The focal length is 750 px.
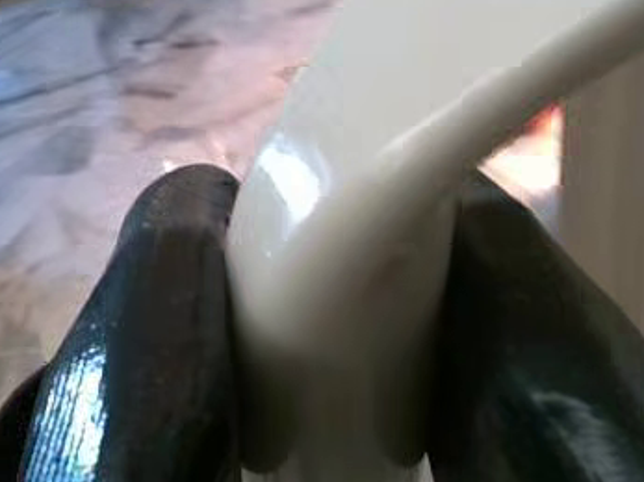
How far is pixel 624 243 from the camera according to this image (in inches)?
37.72

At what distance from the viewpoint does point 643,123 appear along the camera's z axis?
874mm

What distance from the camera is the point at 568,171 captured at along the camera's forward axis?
0.928 m

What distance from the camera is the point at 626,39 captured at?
9.3 cm

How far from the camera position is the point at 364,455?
7.6cm

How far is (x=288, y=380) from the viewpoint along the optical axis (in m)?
0.068

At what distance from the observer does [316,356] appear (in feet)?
0.216

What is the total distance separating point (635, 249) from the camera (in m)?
0.958
